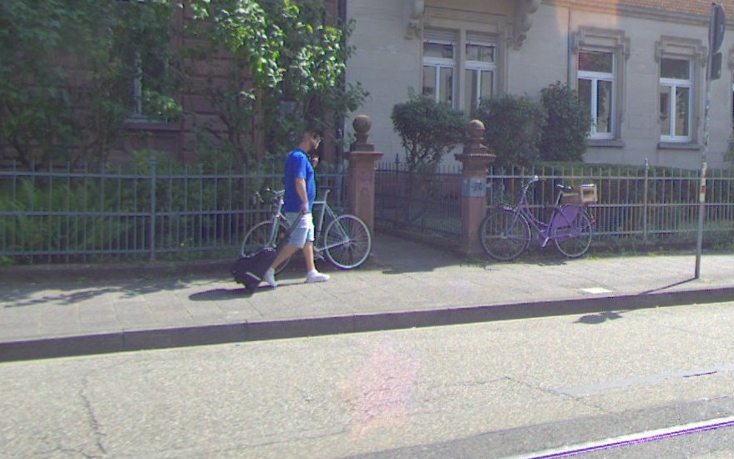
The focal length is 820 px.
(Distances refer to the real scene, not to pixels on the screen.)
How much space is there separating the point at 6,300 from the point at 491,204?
5.91 m

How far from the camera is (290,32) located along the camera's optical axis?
11435 millimetres

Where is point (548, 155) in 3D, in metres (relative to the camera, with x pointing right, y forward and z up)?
(3.94, 17.53, 1.54)

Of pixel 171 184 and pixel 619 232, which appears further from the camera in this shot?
pixel 619 232

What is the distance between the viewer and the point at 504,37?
1778 centimetres

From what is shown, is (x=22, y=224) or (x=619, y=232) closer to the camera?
(x=22, y=224)

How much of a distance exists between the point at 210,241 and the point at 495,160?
4.53 metres

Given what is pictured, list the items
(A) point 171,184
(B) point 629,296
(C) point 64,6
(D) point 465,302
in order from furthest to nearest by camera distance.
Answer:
(C) point 64,6
(A) point 171,184
(B) point 629,296
(D) point 465,302

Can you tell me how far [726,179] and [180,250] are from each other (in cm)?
952

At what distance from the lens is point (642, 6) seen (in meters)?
19.0

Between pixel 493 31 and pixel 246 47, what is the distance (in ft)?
30.1

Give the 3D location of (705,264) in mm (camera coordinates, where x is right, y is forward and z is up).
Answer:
(4595, 10686, -498)

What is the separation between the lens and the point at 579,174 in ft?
41.4

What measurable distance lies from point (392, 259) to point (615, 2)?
11.1 metres

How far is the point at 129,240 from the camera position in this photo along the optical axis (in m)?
11.2

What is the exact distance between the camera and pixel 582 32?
18.8 m

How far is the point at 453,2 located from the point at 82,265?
10.3m

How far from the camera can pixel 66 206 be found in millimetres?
10255

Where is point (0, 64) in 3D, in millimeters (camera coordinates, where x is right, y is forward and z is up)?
(-4552, 11348, 2041)

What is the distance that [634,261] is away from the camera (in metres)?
11.0

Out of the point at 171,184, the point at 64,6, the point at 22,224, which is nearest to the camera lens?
the point at 22,224

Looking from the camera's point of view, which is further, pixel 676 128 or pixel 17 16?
pixel 676 128

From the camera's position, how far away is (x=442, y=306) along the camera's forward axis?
334 inches
